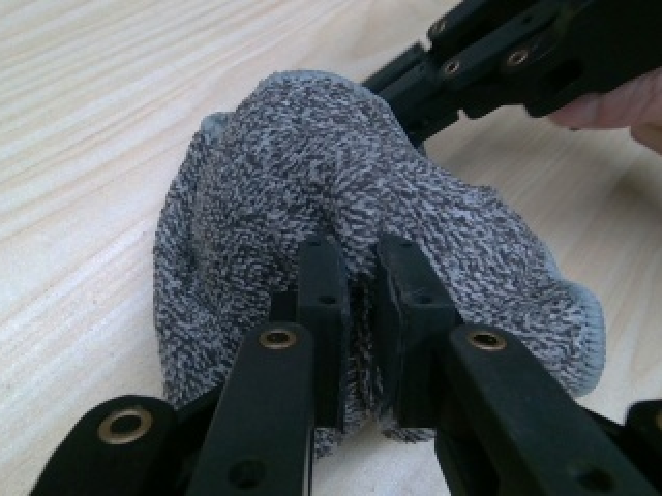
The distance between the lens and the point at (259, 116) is 0.116 m.
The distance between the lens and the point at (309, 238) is 0.100 m.
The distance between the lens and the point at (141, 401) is 0.063 m.
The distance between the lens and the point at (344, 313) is 0.079 m.
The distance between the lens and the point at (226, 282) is 0.109 m.
